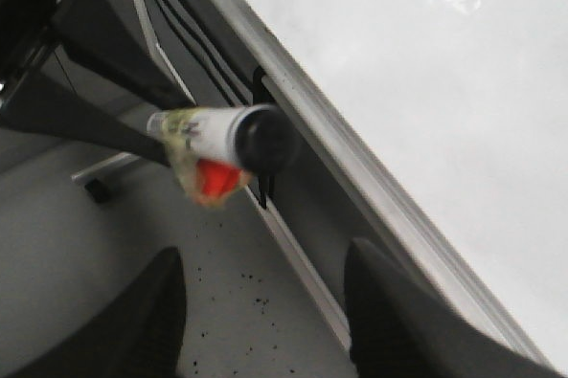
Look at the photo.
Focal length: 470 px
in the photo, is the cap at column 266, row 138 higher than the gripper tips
Yes.
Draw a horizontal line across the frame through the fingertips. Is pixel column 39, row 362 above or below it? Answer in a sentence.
Pixel column 39, row 362 appears below the fingertips in the frame.
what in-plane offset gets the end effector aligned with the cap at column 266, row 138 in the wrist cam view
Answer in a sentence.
Jog 0.0 centimetres left and 3.8 centimetres up.
